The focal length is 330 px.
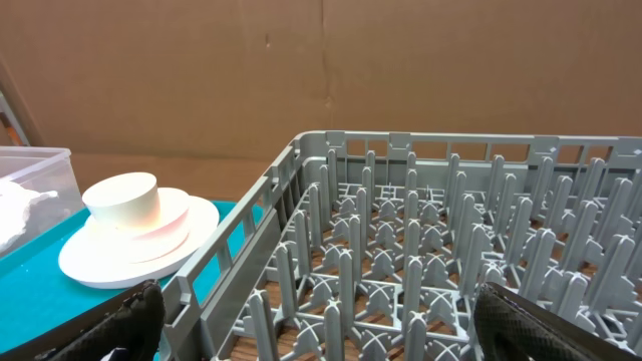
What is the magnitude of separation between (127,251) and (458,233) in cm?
35.2

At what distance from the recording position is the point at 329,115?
0.61m

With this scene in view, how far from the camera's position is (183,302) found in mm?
209

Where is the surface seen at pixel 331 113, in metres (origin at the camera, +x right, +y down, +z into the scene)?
(0.025, -0.122, 0.608)

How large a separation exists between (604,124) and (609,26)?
14.5cm

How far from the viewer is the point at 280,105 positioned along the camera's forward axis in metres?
0.63

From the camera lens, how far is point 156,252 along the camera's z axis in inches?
14.48

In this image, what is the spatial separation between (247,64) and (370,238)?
407 millimetres

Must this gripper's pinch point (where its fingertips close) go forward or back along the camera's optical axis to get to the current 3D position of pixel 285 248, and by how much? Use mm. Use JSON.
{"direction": "forward", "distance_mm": 147}

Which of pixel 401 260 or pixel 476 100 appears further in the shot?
pixel 476 100

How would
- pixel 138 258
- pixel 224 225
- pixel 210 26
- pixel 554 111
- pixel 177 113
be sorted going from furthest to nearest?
pixel 177 113 → pixel 210 26 → pixel 554 111 → pixel 138 258 → pixel 224 225

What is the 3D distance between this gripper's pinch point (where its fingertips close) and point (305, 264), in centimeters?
22.4

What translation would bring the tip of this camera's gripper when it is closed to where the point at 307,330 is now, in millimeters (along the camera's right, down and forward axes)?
(-8, 77, 145)

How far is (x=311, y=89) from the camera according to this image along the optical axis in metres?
0.60

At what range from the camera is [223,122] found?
0.68 metres

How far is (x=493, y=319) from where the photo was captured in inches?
3.37

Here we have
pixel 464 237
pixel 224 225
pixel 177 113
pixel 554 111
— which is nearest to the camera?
pixel 224 225

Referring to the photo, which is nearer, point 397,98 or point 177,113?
point 397,98

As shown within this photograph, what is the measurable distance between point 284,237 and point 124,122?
588 mm

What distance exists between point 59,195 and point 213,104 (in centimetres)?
30.8

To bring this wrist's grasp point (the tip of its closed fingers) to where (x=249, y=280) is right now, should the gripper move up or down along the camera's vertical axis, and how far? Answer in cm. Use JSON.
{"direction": "down", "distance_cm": 5.5}

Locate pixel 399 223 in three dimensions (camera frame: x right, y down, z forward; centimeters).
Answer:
(9.9, 5.3, 39.7)

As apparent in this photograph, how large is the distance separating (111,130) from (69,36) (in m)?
0.21

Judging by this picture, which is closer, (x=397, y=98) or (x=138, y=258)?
(x=138, y=258)

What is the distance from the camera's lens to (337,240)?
381 millimetres

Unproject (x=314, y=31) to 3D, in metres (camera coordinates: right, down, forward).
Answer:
(-0.006, -0.250, 0.550)

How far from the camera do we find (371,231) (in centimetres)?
38.9
